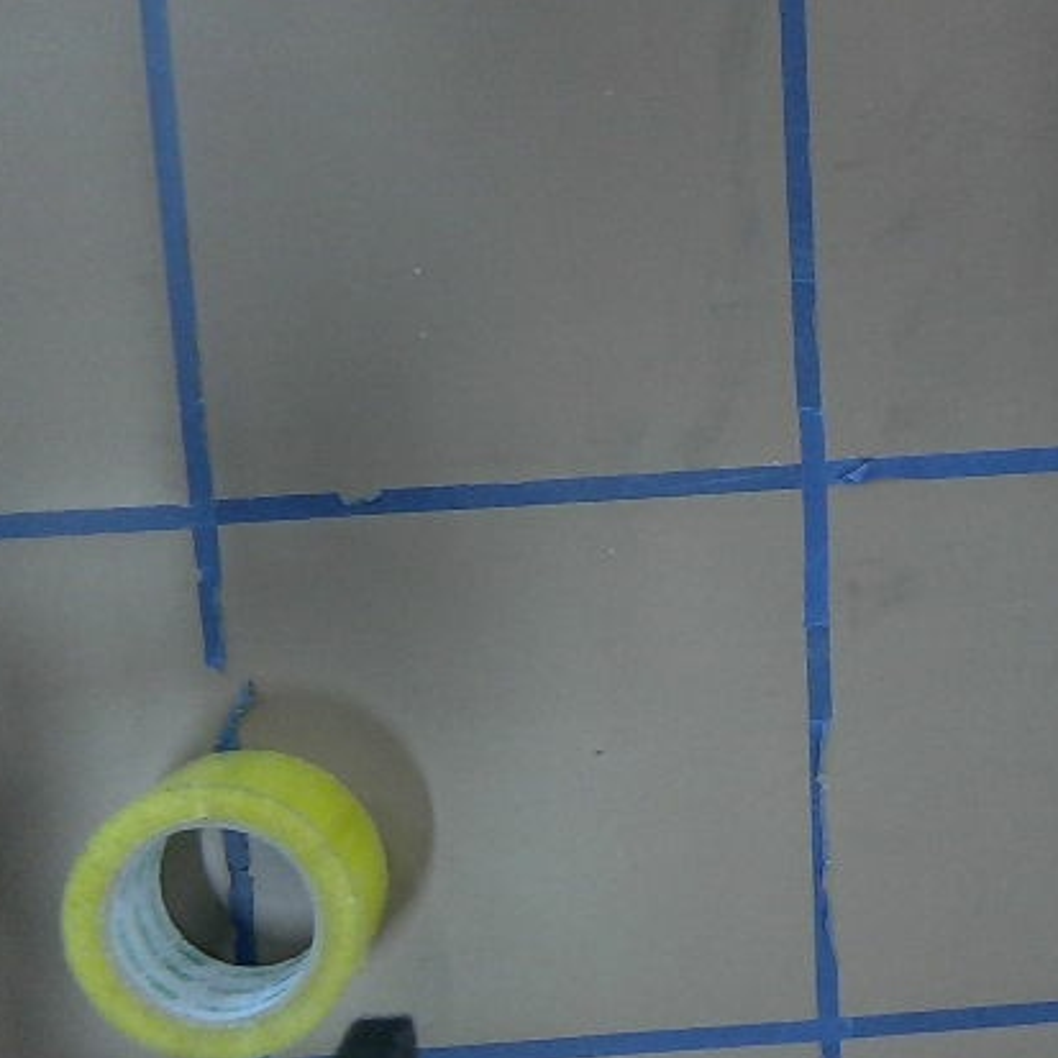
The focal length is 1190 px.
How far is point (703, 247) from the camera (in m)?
0.465
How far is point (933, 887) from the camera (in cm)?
50.6
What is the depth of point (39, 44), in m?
0.444
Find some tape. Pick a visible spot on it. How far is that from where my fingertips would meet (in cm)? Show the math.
Where the fingertips would meet: at (772, 1039), depth ≈ 16.0 cm
Tape: at (193, 1005), depth ≈ 46.0 cm
Ahead = object depth - fingertip depth = 46.0 - 16.0 = 30.0 cm
Right of the fingertips ≈ -20.1 cm
Down from the fingertips ≈ 9.5 cm
Straight-line distance = sqrt(ahead^2 + right^2 + down^2) = sqrt(30.0^2 + (-20.1)^2 + 9.5^2) = 37.3 cm
